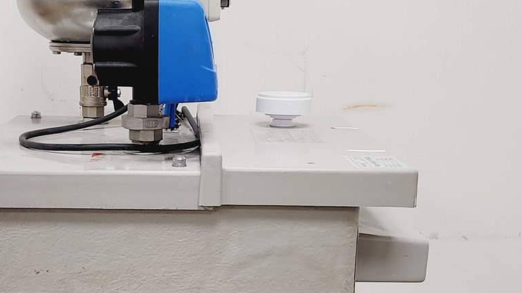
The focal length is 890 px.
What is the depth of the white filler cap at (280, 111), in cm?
144.5
